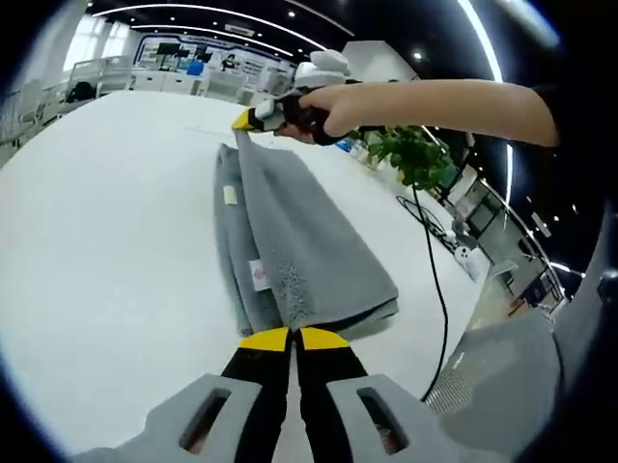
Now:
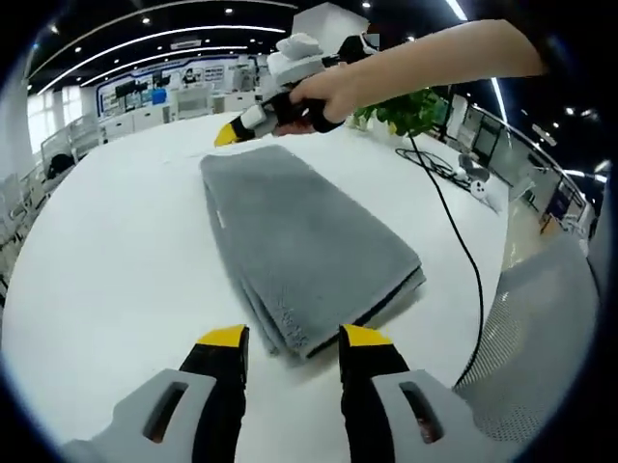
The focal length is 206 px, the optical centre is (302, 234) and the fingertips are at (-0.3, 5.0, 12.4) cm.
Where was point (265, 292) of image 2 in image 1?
[262, 272]
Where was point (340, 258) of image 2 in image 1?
[329, 266]
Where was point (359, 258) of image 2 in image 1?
[346, 271]
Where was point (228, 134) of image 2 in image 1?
[243, 120]
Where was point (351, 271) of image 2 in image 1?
[336, 281]
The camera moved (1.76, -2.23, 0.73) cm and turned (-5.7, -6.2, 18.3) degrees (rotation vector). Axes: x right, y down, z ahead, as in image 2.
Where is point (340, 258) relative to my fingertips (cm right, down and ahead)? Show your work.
In image 1: (329, 266)
Lens distortion: small
With the camera's turn undone = (329, 266) rotated by (5.7, 6.2, -18.3) degrees = (357, 232)
Parallax in y = 232 - 258 = -26 px
Pixels from centre = 232 - 234 = -2 px
Depth = (focal length · move down - pixels from centre · move ahead) / parallax = (206 · (-2.23) - (-2) · 0.73) / (-26) = (-459.38 - (-1.46)) / (-26) = -457.92 / (-26) = 17.6 cm
Right of the camera = (x - centre x) · depth / focal length = (340 - 302) · 17.6 / 206 = 3.2 cm
Down from the camera = (y - centre y) · depth / focal length = (258 - 234) · 17.6 / 206 = 2.1 cm
Offset = (right, down, depth) - fingertips = (3.2, 2.1, 17.6) - (-0.3, 5.0, 12.4) = (3.5, -2.9, 5.2) cm
Between the fingers? no
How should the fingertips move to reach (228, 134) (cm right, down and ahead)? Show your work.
In image 1: (243, 120)
Lens distortion: too large to triangulate
Estimated depth ≈ 25.4 cm
Right of the camera ≈ -10.6 cm
Down from the camera ≈ -14.3 cm
Offset = (right, down, depth) - fingertips = (-10.6, -14.3, 25.4) - (-0.3, 5.0, 12.4) = (-10.3, -19.3, 13.0) cm
Between the fingers? no
